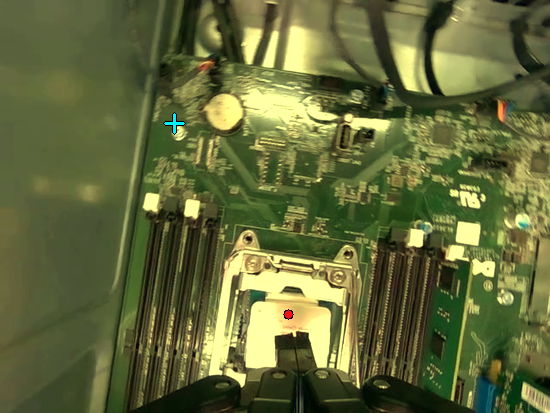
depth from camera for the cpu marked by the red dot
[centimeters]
17.9 cm

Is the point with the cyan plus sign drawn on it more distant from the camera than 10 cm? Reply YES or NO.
YES

